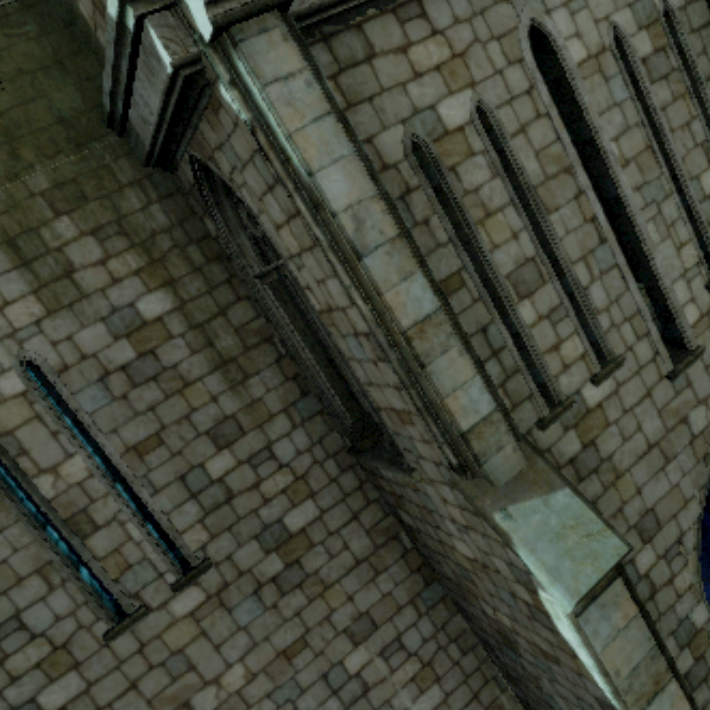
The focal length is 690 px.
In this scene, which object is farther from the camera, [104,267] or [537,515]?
[104,267]

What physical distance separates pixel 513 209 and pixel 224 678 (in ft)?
24.6

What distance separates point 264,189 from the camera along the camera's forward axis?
7.10m

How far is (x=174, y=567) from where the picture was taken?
9.90 m

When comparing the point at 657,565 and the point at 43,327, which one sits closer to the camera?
the point at 657,565

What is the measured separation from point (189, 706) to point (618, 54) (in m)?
10.3

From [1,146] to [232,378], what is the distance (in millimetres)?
3911

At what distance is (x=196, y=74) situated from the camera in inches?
260

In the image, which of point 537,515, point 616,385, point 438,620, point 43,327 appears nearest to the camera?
point 537,515

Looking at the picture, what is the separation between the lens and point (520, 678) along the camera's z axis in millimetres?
10199

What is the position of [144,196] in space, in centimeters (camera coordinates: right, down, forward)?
(-269, -209, 981)

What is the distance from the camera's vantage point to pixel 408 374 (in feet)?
22.9

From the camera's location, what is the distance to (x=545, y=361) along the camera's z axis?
7878mm

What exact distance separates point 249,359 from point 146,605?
11.8 ft

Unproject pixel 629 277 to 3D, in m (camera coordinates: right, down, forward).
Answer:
(3.50, -0.98, 8.31)

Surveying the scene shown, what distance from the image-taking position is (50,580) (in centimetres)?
942

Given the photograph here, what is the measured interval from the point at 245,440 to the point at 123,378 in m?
1.80

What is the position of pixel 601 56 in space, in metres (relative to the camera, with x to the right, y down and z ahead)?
(3.07, -3.69, 8.19)

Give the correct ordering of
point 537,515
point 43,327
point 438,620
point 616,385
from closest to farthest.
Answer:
point 537,515 < point 616,385 < point 43,327 < point 438,620

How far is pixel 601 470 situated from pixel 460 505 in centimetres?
199

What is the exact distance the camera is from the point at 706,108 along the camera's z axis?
29.0 ft

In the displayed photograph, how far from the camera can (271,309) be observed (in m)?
9.89

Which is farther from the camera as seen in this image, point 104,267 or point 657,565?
point 104,267
